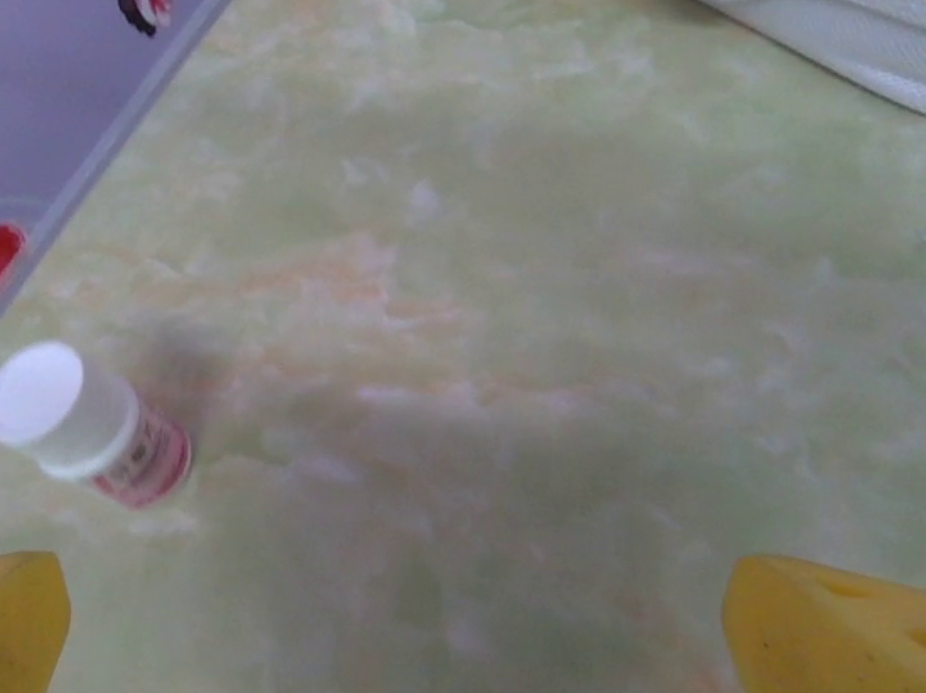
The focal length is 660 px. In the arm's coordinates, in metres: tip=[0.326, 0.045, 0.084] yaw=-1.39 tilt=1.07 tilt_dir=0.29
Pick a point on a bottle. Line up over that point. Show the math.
Bottle: at (54, 407)
Going straight down, the gripper lands at: (453, 623)
Offset right in the picture ≈ -0.080 m
Offset up in the picture ≈ 0.038 m
Picture right, in the arm's axes = (cos(yaw), sin(yaw)) = (cos(-1.39), sin(-1.39)) = (0.180, -0.984)
Picture up, in the arm's axes = (-sin(yaw), cos(yaw)) = (0.984, 0.180)
Move = offset right * picture right + offset up * picture up = -0.080 * (0.180, -0.984) + 0.038 * (0.984, 0.180) = (0.023, 0.086) m
Target = tip + move = (0.326, 0.045) + (0.023, 0.086) = (0.349, 0.131) m
Distance to move = sqrt(0.023^2 + 0.086^2) = 0.089 m
Lined up before moving (within 0.02 m)? 0.089 >= 0.02, so no
